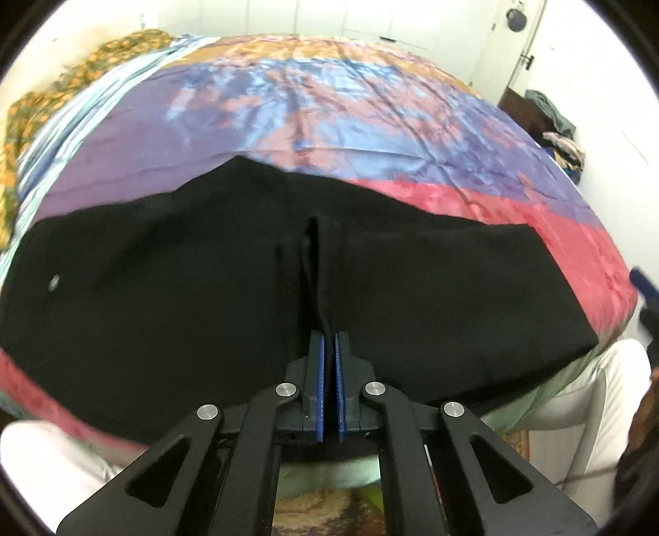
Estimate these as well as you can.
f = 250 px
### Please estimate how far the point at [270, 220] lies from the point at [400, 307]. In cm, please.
~11.8 centimetres

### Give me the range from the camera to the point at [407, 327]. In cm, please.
~15.0 centimetres

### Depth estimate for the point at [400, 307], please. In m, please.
~0.159 metres

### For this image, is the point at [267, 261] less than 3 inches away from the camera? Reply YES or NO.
NO

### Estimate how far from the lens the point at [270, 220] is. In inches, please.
~7.7 inches

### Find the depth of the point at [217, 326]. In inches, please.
~5.7 inches

